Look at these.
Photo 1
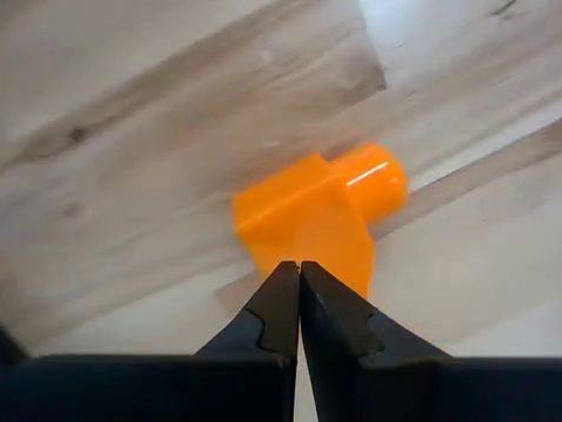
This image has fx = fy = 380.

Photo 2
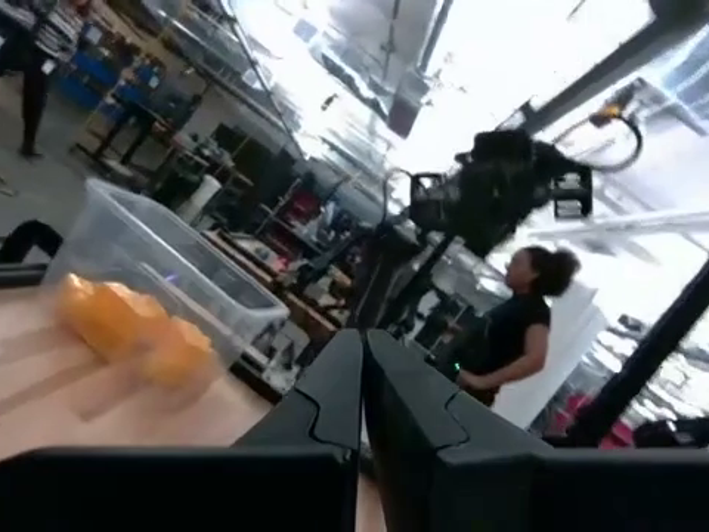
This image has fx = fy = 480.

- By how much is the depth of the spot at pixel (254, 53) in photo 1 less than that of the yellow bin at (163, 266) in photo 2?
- 14.2 in
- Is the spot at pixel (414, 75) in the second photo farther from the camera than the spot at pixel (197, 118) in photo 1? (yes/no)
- Yes
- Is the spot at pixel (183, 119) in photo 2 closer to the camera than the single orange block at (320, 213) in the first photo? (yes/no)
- No
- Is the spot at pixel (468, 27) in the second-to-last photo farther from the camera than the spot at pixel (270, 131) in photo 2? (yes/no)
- No
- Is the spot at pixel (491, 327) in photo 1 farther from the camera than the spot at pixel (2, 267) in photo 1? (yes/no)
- Yes
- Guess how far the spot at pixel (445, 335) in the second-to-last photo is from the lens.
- ~7.5 in
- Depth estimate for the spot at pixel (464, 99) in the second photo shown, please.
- ~182.3 in
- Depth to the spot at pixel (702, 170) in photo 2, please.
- ~132.4 in
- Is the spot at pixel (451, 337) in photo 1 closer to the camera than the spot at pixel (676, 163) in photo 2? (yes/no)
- Yes
